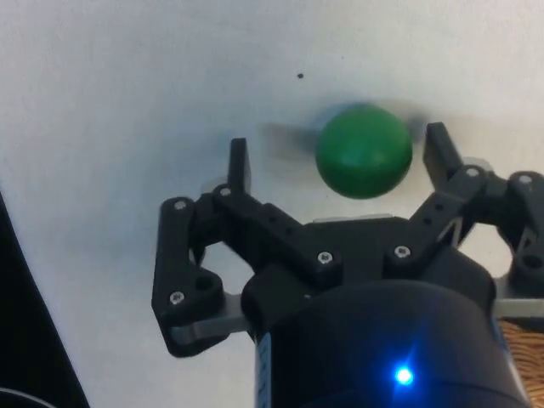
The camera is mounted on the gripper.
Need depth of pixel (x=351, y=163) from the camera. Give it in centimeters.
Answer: ~22.9 cm.
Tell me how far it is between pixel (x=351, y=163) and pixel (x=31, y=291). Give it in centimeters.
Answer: ~27.9 cm.
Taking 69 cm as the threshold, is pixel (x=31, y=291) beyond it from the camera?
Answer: No.
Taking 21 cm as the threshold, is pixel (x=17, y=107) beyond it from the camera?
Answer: Yes.
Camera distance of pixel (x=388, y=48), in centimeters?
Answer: ~22.9 cm.
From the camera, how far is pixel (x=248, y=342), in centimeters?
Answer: ~40.5 cm.
